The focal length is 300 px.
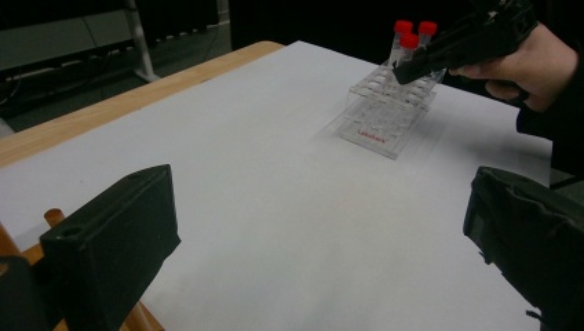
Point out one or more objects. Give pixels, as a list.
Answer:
- clear rack (386,116)

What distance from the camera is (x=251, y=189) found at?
322mm

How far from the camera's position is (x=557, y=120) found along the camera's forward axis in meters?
0.326

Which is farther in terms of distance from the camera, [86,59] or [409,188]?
[86,59]

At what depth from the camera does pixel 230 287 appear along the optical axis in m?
0.240

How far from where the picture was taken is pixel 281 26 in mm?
1363

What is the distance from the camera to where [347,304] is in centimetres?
23.5

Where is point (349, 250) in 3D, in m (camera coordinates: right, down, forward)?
(0.052, 0.076, 0.272)

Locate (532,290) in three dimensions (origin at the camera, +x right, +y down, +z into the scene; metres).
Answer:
(0.055, 0.028, 0.067)

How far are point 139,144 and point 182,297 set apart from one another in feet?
0.706

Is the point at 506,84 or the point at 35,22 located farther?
the point at 35,22

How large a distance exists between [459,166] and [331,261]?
22.3 centimetres

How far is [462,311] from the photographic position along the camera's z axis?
0.766 ft

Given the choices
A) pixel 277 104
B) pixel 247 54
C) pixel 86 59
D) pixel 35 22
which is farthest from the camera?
pixel 86 59

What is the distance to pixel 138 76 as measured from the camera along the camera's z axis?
1795 millimetres

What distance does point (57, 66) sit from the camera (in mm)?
1810

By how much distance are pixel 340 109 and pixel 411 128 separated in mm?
107

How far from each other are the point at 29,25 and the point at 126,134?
144.4cm
